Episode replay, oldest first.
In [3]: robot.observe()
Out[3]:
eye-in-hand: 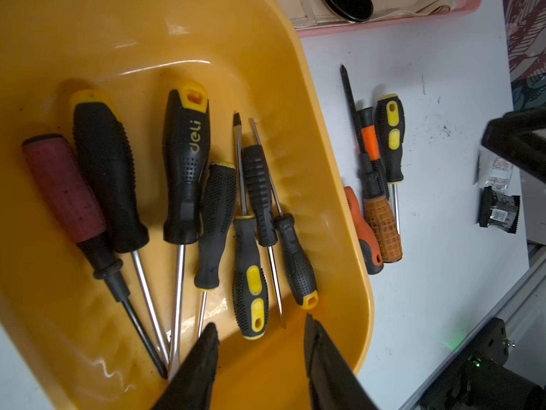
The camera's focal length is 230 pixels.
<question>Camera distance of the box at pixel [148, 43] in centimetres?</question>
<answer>around 13.0 centimetres</answer>
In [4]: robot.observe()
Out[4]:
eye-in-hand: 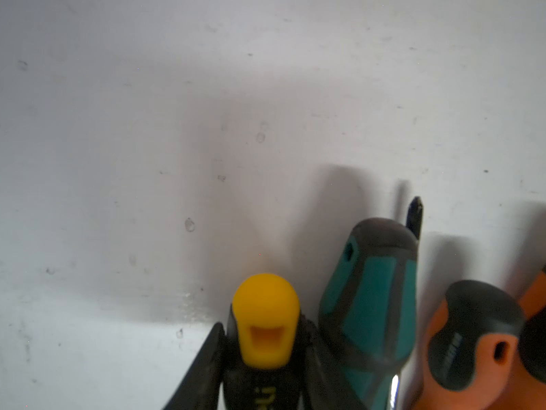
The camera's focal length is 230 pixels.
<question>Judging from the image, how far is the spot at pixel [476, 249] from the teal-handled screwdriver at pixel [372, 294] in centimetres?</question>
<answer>around 6.2 centimetres</answer>
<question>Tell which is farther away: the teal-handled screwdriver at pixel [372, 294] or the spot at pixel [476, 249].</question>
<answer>the spot at pixel [476, 249]</answer>
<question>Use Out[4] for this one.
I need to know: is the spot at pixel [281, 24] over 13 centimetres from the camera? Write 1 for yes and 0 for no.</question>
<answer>0</answer>
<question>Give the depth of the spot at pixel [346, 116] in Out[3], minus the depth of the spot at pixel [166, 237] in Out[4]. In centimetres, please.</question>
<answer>13.4 centimetres</answer>
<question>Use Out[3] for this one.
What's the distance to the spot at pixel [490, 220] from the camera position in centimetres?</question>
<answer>around 34.5 centimetres</answer>
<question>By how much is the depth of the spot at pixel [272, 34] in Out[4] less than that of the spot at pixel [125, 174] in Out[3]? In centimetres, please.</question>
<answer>4.2 centimetres</answer>
